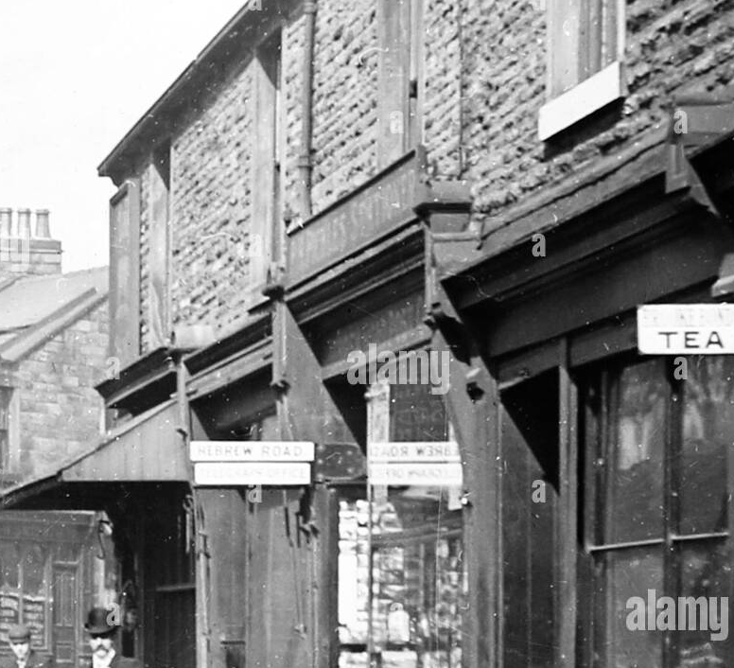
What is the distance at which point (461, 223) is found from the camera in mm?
13371

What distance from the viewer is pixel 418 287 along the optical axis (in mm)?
14424

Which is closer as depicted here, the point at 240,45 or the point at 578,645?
the point at 578,645

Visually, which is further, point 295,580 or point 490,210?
point 295,580

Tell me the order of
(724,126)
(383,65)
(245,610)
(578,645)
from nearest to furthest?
(724,126)
(578,645)
(383,65)
(245,610)

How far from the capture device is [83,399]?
49.6 m

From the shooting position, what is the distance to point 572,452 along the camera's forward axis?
1199cm

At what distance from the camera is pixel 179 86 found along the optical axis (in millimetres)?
21070

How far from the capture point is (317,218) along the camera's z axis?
15.9 meters

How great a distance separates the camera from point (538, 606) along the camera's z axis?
12499 mm

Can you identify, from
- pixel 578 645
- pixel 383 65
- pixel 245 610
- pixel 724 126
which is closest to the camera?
pixel 724 126

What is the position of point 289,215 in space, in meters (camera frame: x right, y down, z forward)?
(-0.61, -0.93, 16.99)

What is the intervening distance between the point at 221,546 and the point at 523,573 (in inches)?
293

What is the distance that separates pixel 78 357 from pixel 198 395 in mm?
29745

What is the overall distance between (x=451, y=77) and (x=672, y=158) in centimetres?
426

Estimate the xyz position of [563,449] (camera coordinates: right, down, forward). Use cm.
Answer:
(111, 65, 1211)

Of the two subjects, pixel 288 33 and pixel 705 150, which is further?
pixel 288 33

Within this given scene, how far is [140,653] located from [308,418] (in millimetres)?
7947

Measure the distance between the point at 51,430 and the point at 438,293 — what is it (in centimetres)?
3653

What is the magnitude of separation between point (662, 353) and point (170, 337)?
12.5 meters

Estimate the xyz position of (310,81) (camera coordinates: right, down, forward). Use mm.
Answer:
(-449, -2015, 17283)

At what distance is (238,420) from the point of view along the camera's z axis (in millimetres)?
19363

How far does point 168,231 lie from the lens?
22.3 m
